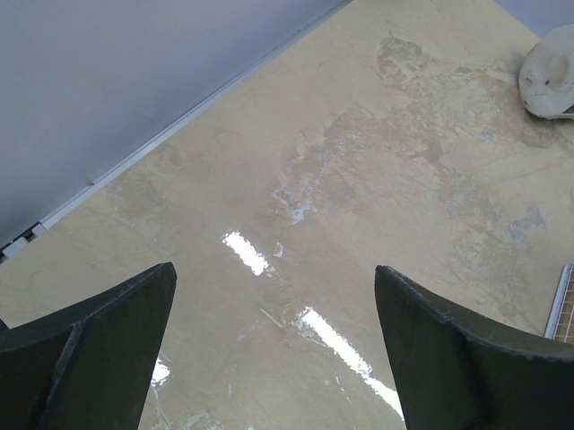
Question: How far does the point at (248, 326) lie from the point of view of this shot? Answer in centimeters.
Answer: 32.0

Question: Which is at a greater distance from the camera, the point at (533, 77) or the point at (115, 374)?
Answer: point at (533, 77)

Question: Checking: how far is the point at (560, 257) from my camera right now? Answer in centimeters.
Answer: 39.1

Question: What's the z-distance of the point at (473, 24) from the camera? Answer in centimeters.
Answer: 48.1

